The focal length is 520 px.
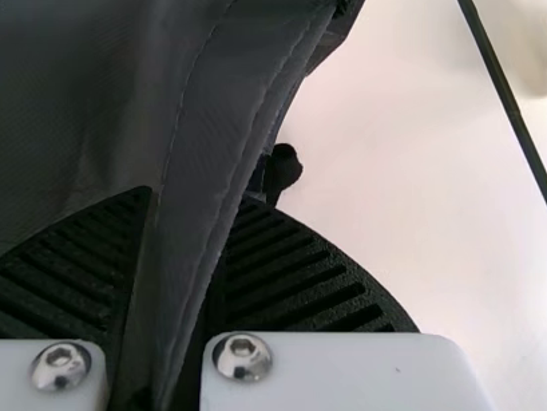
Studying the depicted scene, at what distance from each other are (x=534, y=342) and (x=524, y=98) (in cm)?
21.6

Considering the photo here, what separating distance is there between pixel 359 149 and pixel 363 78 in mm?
59

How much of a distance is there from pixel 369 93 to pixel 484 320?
0.200 meters

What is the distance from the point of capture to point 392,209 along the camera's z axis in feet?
1.340

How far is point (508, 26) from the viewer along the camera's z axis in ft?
1.667

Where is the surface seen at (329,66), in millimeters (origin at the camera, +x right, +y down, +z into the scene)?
(43, -107, 400)

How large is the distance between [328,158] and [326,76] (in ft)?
0.210

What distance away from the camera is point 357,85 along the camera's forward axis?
410 millimetres

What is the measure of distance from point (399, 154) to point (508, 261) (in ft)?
0.443

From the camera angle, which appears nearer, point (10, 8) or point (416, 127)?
point (10, 8)

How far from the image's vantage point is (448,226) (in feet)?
1.421

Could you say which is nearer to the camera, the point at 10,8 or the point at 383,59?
the point at 10,8

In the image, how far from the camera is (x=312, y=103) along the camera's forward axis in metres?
0.387

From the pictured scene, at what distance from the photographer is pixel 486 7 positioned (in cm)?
49.6

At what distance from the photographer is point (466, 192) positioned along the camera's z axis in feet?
1.467

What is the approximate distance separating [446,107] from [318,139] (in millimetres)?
135

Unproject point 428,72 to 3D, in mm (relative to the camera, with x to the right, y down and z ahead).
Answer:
(131, -112, 448)

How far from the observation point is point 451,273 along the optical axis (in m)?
0.427

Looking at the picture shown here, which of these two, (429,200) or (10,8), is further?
(429,200)

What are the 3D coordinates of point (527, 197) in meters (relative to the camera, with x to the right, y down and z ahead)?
(0.222, -0.008, 0.482)

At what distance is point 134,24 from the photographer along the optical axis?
24.5 cm
